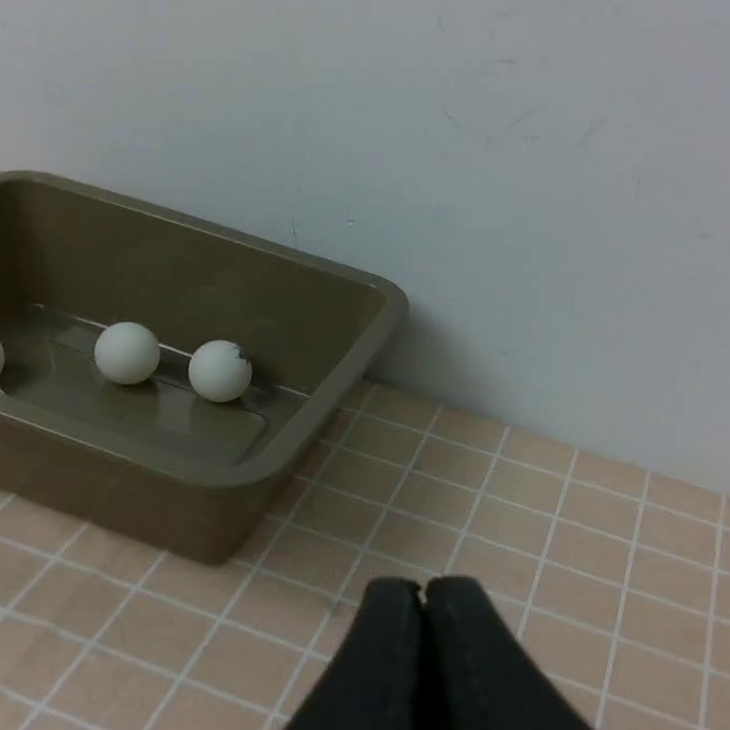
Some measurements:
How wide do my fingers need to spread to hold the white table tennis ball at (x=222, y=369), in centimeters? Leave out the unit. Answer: 4.0
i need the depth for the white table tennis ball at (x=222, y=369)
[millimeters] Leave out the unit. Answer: 607
